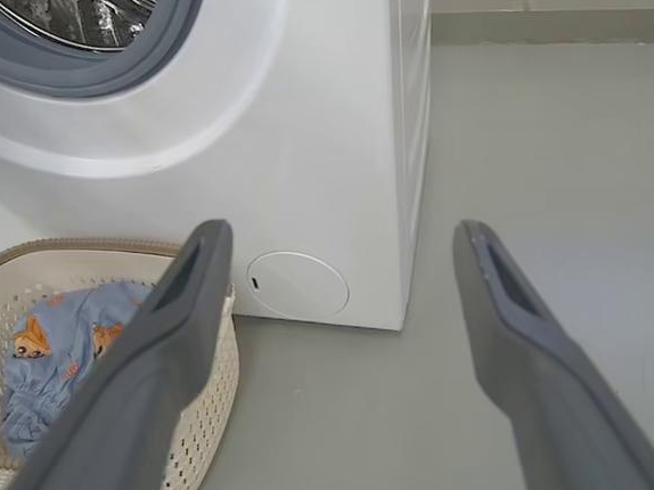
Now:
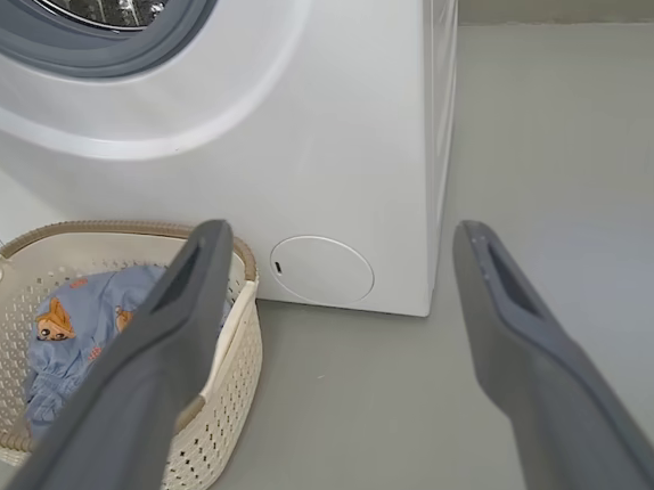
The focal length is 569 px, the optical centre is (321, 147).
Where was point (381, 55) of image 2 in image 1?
[351, 76]
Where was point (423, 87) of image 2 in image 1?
[392, 106]
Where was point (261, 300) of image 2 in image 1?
[237, 315]
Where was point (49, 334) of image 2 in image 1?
[26, 352]
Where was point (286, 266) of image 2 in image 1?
[262, 281]
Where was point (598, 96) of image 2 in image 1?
[568, 114]
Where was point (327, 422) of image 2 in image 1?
[303, 436]
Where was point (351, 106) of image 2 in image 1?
[324, 125]
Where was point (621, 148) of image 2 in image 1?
[589, 164]
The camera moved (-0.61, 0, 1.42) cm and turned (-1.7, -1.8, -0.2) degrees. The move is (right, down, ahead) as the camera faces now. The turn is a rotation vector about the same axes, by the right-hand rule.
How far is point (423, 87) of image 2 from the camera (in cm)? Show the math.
Same point in image 1: (392, 106)
Lens distortion: small
Without the rotation = (392, 106) rotated by (1.7, 1.8, 0.2) degrees = (411, 89)
Shift in x = 411 - 423 = -12 px
Pixels from centre = 411 - 321 = 90 px
Depth = (focal length * move right - pixels from centre * move ahead) / shift = (569 * (-0.61) - 90 * 1.42) / (-12) = (-347.09 - 127.8) / (-12) = -474.89 / (-12) = 39.6 cm
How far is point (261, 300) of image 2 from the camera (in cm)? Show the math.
Same point in image 1: (237, 315)
Lens distortion: small
Without the rotation = (237, 315) rotated by (1.7, 1.8, 0.2) degrees = (255, 296)
Shift in x = 255 - 261 = -6 px, too small to triangulate
Estimated depth ~ 61.0 cm
